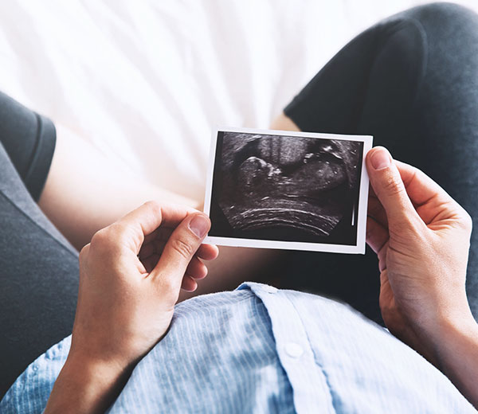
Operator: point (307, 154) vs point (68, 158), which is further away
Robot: Point (68, 158), I'd say.
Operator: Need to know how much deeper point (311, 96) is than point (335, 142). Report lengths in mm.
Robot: Something like 137 mm.
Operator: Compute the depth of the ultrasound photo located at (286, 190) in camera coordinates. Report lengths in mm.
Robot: 472 mm, roughly.
